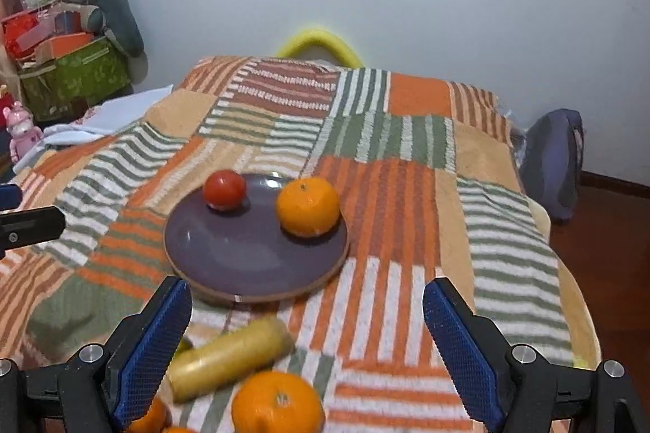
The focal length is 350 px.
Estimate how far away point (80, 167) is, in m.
0.448
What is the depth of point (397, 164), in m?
0.467
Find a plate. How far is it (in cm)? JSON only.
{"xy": [238, 257], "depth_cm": 35.0}
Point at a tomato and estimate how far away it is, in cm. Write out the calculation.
Pixel: (226, 188)
Edges: (224, 169), (224, 210)
Span in the image = 210 − 169 = 41 px
Actual span ≈ 4.6 cm
Depth = focal length × actual span / span in the image = 350 × 4.6 / 41 = 39.3 cm
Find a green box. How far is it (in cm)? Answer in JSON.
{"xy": [88, 74], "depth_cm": 132.2}
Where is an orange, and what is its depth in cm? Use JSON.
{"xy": [276, 409], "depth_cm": 19.8}
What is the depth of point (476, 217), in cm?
39.2
